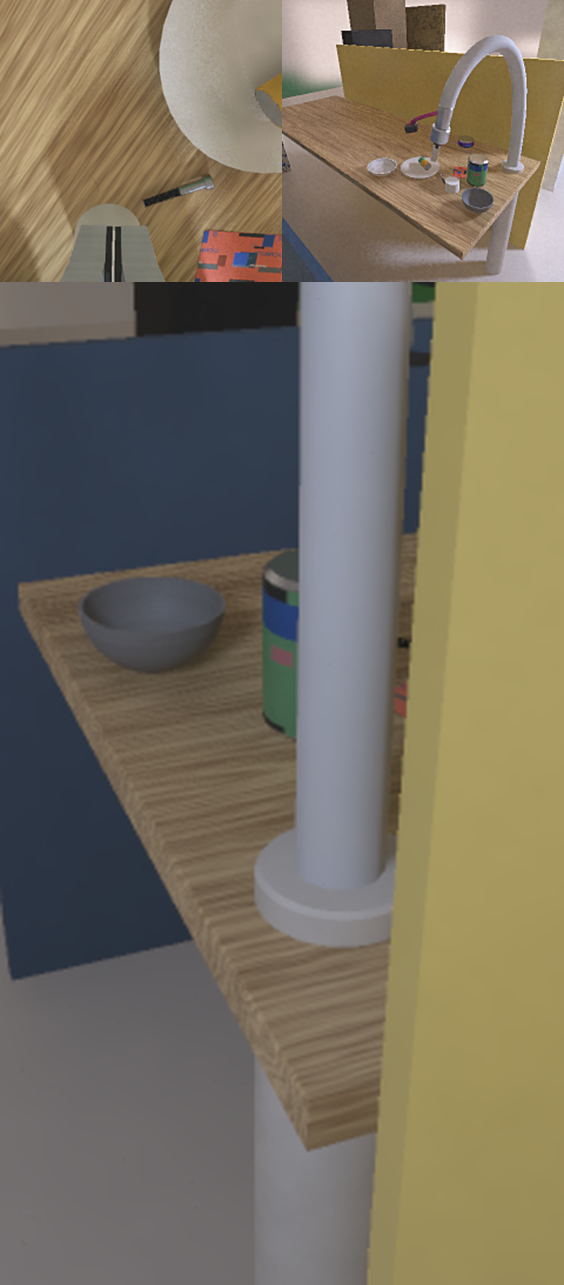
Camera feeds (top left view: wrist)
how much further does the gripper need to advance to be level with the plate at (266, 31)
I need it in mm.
142
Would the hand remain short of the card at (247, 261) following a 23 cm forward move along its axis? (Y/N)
N.
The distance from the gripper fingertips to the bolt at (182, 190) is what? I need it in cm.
13.3
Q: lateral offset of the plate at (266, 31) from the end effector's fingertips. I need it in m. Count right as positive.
0.105
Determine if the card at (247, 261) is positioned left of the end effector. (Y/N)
N.
